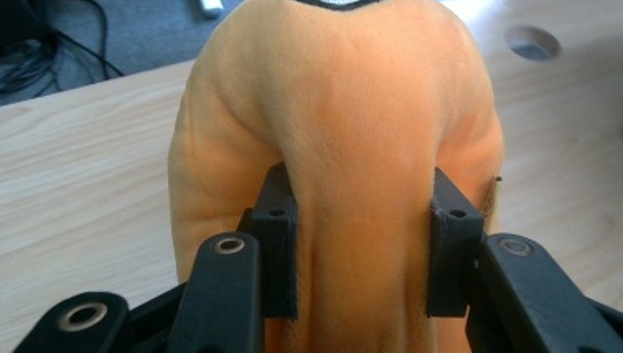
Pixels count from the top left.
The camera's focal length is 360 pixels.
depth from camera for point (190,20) approx. 134 centimetres
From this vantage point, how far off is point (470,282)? approx. 8 centimetres
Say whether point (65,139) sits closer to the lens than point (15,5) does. yes
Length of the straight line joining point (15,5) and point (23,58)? approx. 16 centimetres
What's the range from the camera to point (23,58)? approx. 117 centimetres
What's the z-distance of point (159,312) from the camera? approx. 7 centimetres
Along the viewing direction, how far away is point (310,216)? approx. 9 centimetres
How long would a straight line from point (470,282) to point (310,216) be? approx. 4 centimetres
